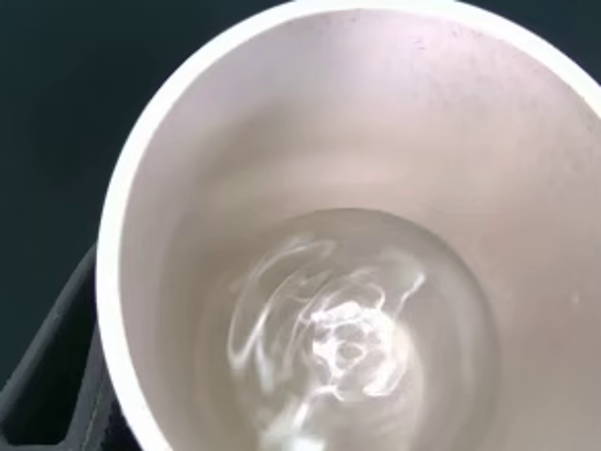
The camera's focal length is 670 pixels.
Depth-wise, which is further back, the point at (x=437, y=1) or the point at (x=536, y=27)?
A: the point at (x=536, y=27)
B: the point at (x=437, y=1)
A: the point at (x=536, y=27)
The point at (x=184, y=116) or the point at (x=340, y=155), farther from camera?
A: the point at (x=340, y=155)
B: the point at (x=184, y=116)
A: the point at (x=340, y=155)
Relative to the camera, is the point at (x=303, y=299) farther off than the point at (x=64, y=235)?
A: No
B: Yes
A: No
